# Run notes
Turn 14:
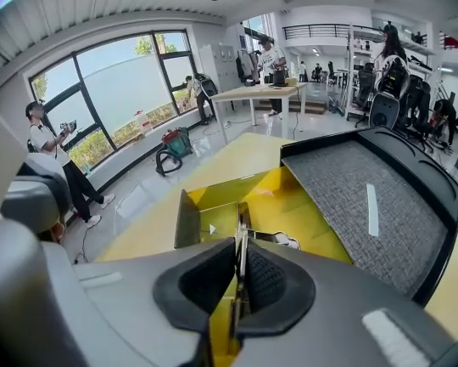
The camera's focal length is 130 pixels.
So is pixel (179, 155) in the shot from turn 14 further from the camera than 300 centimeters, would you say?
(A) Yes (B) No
(A) Yes
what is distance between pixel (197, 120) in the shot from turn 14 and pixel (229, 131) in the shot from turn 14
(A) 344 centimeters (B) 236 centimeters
(A) 344 centimeters
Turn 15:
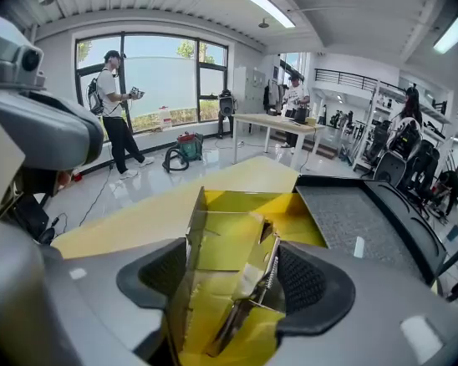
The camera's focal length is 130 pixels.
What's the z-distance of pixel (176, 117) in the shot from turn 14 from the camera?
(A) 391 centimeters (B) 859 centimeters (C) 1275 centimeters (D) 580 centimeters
(B) 859 centimeters
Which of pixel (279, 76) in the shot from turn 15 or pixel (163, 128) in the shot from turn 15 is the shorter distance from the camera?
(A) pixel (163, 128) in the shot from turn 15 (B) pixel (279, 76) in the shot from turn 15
(A) pixel (163, 128) in the shot from turn 15
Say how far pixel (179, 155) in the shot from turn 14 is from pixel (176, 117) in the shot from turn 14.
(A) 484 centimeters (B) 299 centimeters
(A) 484 centimeters
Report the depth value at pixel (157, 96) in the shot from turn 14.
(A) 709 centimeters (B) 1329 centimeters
(A) 709 centimeters
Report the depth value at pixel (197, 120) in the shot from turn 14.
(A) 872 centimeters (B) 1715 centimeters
(A) 872 centimeters
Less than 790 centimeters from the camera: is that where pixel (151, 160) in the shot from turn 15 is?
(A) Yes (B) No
(A) Yes
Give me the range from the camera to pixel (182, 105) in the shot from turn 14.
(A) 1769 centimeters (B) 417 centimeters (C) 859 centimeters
(C) 859 centimeters
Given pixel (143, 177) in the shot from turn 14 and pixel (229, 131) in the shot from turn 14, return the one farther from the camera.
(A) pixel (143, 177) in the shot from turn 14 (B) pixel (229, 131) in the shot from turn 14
(B) pixel (229, 131) in the shot from turn 14
